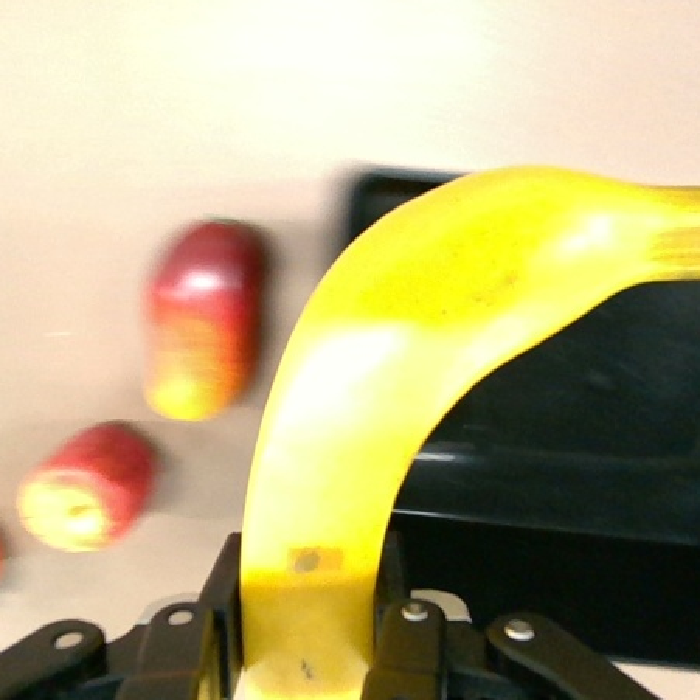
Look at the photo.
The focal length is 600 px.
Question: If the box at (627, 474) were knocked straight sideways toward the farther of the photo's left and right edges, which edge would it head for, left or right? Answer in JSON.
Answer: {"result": "left"}

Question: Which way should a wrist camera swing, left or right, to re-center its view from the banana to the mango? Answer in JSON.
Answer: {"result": "left"}

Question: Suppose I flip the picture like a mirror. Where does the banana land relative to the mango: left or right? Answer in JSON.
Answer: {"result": "left"}

